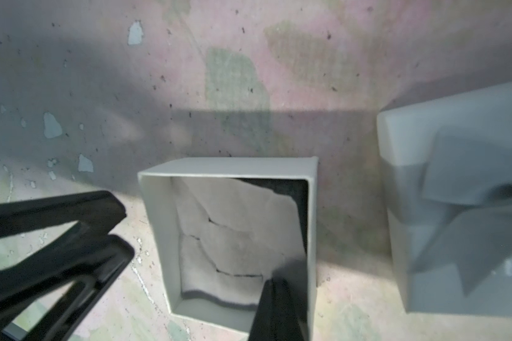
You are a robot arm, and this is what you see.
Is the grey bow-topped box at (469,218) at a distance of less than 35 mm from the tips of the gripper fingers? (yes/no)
no
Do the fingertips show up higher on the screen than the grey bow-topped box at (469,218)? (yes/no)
no
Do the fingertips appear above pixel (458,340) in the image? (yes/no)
yes
